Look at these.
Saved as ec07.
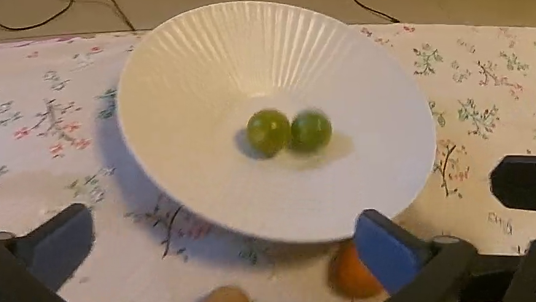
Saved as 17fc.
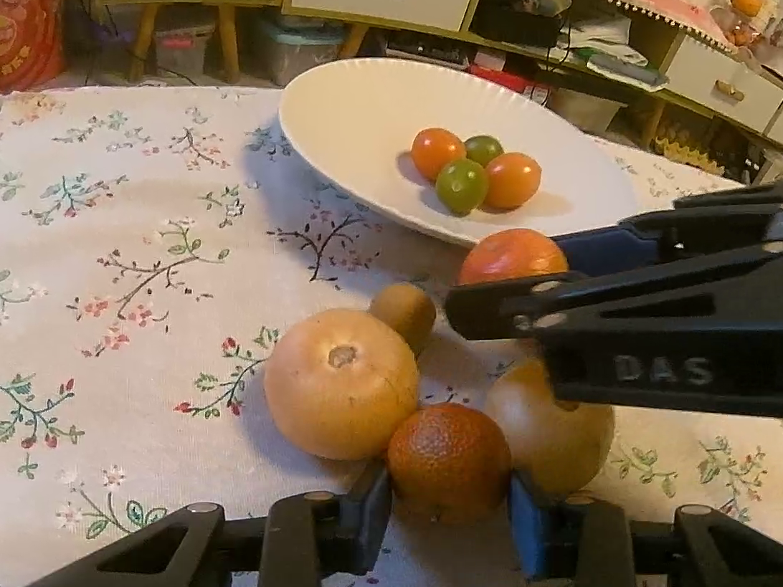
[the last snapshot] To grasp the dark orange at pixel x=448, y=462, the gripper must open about 3.5 centimetres.
